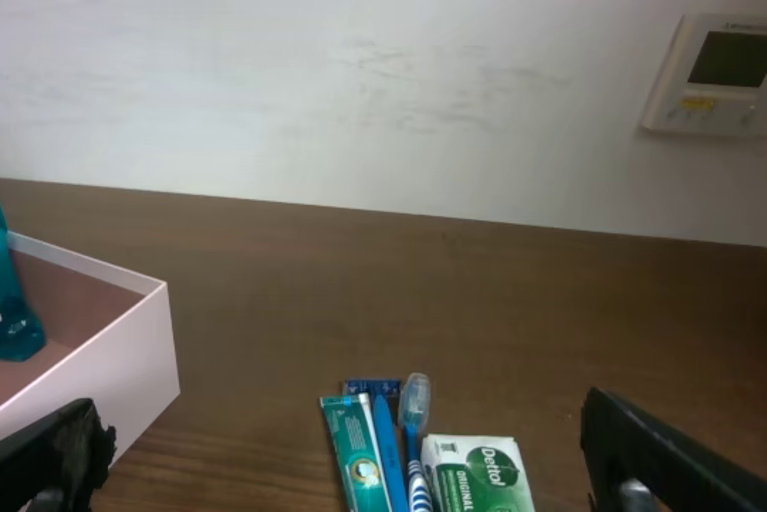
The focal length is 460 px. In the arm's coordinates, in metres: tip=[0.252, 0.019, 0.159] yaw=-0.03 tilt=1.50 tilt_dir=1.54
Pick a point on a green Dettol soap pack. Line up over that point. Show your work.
Green Dettol soap pack: pixel (473, 462)
Where the gripper would land: below the picture
Offset right in the picture ≈ 0.092 m
Offset up in the picture ≈ 0.100 m
Picture right, in the arm's axes = (cos(yaw), sin(yaw)) = (cos(-0.03), sin(-0.03)) = (1.000, -0.030)
Picture up, in the arm's axes = (-sin(yaw), cos(yaw)) = (0.030, 1.000)
Move = offset right * picture right + offset up * picture up = 0.092 * (1.000, -0.030) + 0.100 * (0.030, 1.000) = (0.095, 0.097) m
Goal = tip + move = (0.252, 0.019) + (0.095, 0.097) = (0.347, 0.116) m
Length of the move = sqrt(0.095^2 + 0.097^2) = 0.136 m
Lined up to begin with (within 0.02 m)? 0.136 >= 0.02, so no
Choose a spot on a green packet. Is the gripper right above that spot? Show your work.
Green packet: pixel (347, 410)
Where the gripper would land: below the picture
Offset right in the picture ≈ 0.027 m
Offset up in the picture ≈ 0.153 m
Picture right, in the arm's axes = (cos(yaw), sin(yaw)) = (cos(-0.03), sin(-0.03)) = (1.000, -0.030)
Picture up, in the arm's axes = (-sin(yaw), cos(yaw)) = (0.030, 1.000)
Move = offset right * picture right + offset up * picture up = 0.027 * (1.000, -0.030) + 0.153 * (0.030, 1.000) = (0.032, 0.152) m
Goal = tip + move = (0.252, 0.019) + (0.032, 0.152) = (0.284, 0.171) m
Length of the move = sqrt(0.032^2 + 0.152^2) = 0.155 m
Lined up (within 0.02 m)? 0.155 >= 0.02, so no
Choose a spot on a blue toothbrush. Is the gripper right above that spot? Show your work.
Blue toothbrush: pixel (416, 391)
Where the gripper would land: below the picture
Offset right in the picture ≈ 0.072 m
Offset up in the picture ≈ 0.159 m
Picture right, in the arm's axes = (cos(yaw), sin(yaw)) = (cos(-0.03), sin(-0.03)) = (1.000, -0.030)
Picture up, in the arm's axes = (-sin(yaw), cos(yaw)) = (0.030, 1.000)
Move = offset right * picture right + offset up * picture up = 0.072 * (1.000, -0.030) + 0.159 * (0.030, 1.000) = (0.077, 0.157) m
Goal = tip + move = (0.252, 0.019) + (0.077, 0.157) = (0.329, 0.176) m
Length of the move = sqrt(0.077^2 + 0.157^2) = 0.175 m
Lined up (within 0.02 m)? 0.175 >= 0.02, so no
